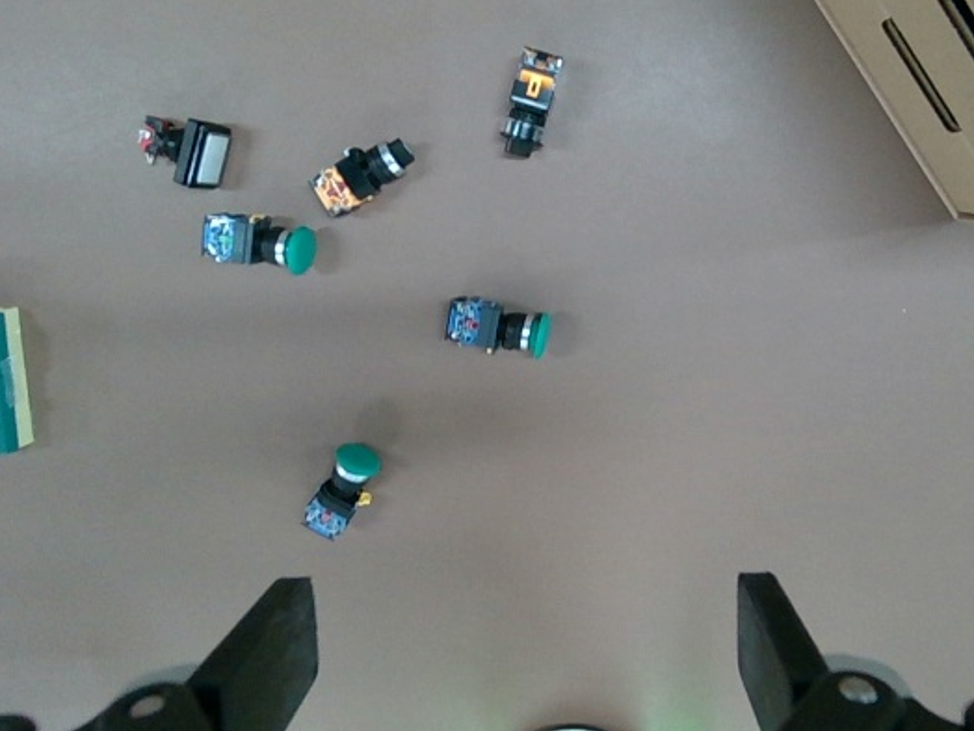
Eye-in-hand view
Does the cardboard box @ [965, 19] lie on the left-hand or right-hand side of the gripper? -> Right, I think.
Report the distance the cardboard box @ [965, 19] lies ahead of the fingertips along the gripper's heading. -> About 0.245 metres along the axis.
